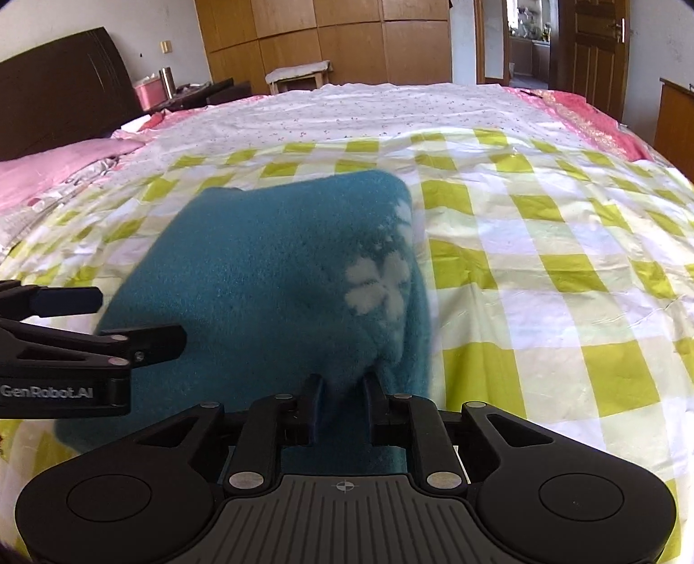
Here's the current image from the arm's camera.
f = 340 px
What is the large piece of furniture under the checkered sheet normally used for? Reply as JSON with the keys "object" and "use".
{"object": "bed", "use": "sleeping or resting on"}
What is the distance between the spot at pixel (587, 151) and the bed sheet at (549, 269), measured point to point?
40.3 cm.
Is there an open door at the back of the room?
Yes, there is.
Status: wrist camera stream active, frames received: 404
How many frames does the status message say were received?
The status message says 404 frames were received.
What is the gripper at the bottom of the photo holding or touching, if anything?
A fuzzy teal cloth
